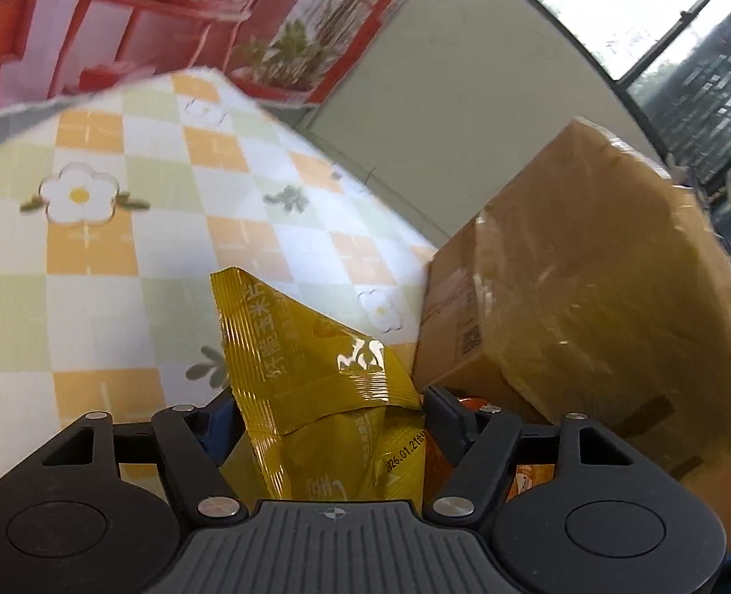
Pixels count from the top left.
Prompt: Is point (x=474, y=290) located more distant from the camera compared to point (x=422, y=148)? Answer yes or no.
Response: no

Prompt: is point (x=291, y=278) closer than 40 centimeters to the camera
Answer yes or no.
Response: yes

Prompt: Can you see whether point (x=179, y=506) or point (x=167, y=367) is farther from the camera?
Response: point (x=167, y=367)

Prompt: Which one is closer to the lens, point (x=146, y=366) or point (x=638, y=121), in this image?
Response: point (x=146, y=366)

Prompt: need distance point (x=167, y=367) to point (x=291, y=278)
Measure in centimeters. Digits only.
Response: 11.4

